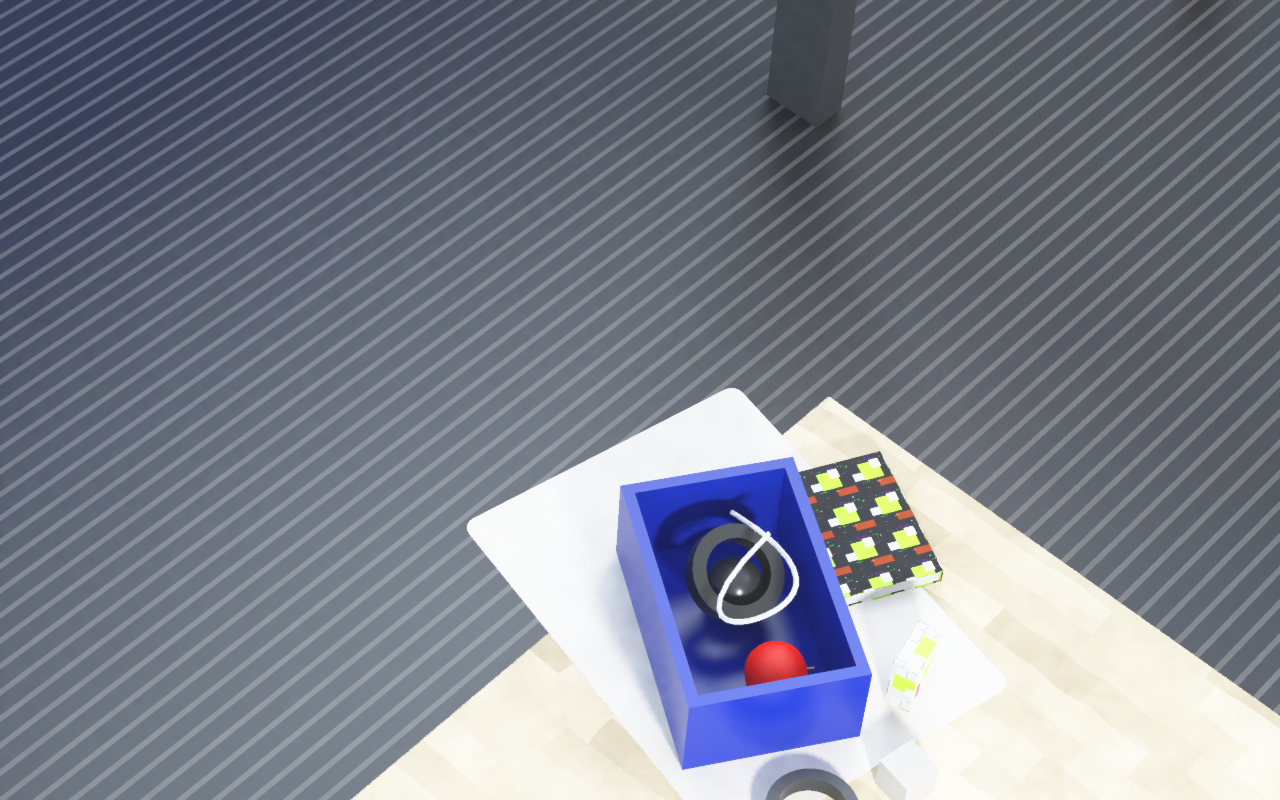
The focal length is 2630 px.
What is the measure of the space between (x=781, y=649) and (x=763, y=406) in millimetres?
1361

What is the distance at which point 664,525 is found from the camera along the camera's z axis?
9.740 ft

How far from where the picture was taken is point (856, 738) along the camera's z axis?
2.86m

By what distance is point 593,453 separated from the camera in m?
4.09

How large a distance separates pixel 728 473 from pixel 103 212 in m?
1.80

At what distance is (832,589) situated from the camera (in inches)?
111.66

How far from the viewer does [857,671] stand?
109.01 inches

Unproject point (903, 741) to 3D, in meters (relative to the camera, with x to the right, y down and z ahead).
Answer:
(0.286, 0.371, 2.858)

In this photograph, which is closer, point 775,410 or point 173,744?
point 173,744

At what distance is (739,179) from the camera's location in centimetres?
449.6

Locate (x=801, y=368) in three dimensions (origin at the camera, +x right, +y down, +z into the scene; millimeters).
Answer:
(260, -51, 4228)

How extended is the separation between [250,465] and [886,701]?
4.817ft

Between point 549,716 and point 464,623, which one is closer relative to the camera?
point 549,716

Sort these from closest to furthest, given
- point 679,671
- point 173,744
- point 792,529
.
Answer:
point 679,671
point 792,529
point 173,744

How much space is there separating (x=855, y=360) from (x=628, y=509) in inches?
55.53

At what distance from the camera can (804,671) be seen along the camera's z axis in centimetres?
284.0

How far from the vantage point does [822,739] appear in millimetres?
2845
